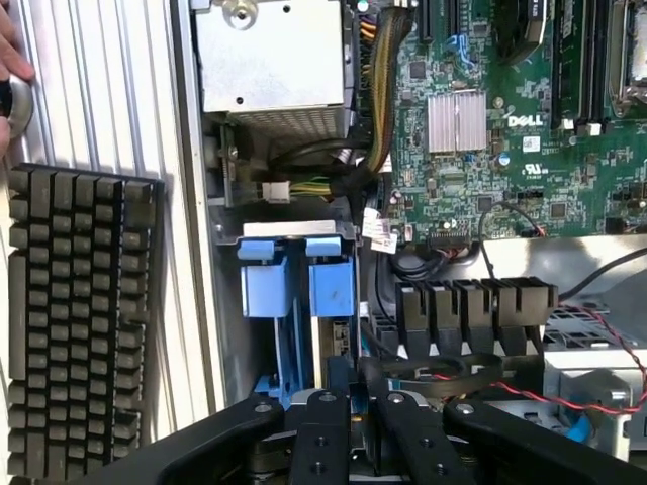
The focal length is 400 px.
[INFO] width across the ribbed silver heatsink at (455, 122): 0.043 m
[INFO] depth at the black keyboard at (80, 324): 0.341 m
